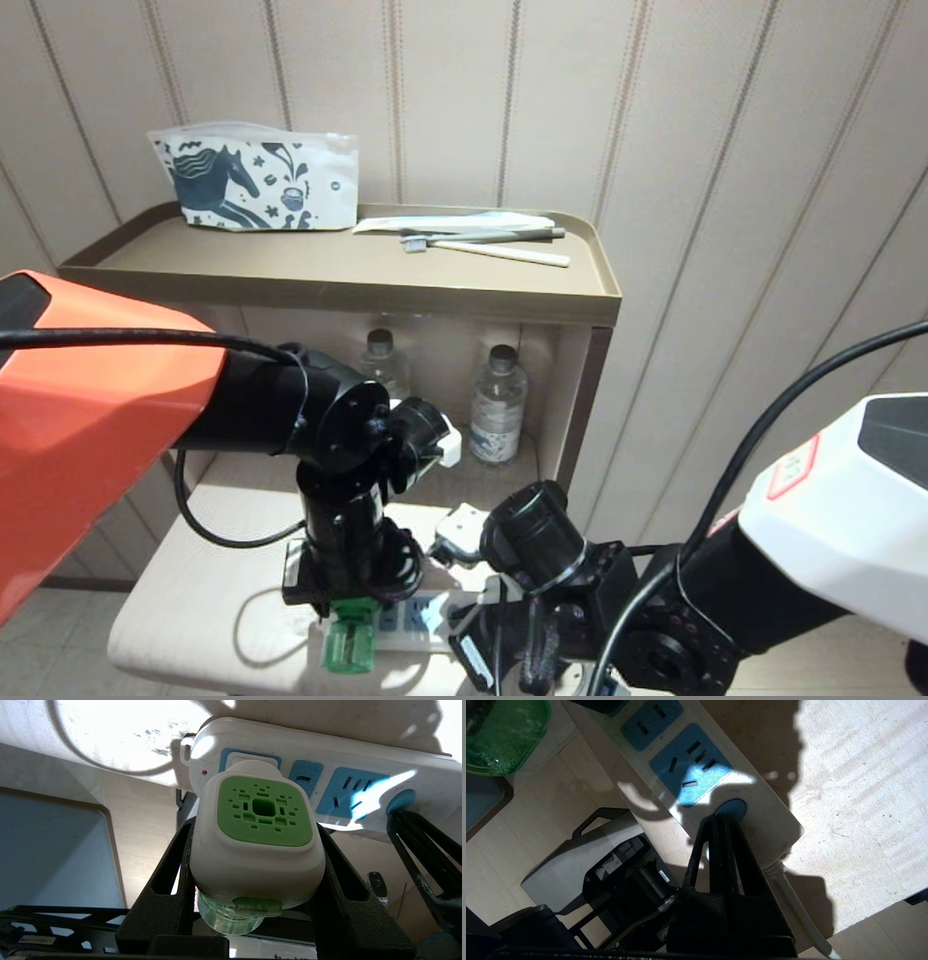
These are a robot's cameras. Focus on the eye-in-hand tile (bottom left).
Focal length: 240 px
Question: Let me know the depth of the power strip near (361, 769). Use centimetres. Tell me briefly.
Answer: Approximately 13.7 cm.

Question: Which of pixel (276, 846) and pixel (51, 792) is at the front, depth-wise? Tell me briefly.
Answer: Pixel (276, 846), by the look of it.

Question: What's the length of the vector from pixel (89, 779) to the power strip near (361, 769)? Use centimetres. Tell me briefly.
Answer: 117.2 cm

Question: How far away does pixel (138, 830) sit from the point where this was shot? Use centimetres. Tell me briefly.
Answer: It's 125.0 cm away.

